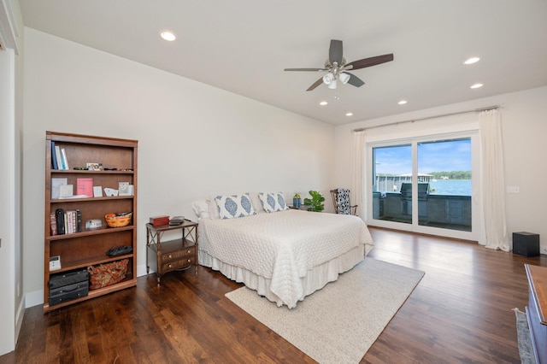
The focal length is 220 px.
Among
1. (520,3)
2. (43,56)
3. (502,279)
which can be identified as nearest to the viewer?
(520,3)

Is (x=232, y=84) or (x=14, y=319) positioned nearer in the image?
(x=14, y=319)

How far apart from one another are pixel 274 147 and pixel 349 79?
2.37 m

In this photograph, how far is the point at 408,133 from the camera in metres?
5.31

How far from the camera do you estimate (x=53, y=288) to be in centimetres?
216

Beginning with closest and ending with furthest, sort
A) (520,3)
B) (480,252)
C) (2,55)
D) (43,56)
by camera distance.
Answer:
(2,55) < (520,3) < (43,56) < (480,252)

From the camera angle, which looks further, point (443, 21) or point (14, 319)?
point (443, 21)

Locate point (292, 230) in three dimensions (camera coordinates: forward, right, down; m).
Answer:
(2.66, 0.23, 0.57)

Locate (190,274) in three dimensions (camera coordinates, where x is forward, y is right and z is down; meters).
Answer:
(3.05, -1.13, 1.26)

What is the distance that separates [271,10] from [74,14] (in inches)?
74.6

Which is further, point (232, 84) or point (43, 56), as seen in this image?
point (232, 84)

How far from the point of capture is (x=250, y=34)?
7.95ft

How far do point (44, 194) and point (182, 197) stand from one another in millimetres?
1488

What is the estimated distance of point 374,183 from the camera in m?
6.18

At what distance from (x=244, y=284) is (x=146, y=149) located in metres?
2.23

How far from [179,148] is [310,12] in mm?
2463

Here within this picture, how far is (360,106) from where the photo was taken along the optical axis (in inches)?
191

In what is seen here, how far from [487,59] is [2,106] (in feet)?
16.5

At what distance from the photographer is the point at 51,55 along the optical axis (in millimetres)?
2467

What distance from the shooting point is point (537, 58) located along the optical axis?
9.57 ft

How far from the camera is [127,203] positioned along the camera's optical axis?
292cm

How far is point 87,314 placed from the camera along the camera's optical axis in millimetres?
2131

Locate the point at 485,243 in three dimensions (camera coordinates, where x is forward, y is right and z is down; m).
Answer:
(4.34, 4.11, 1.18)
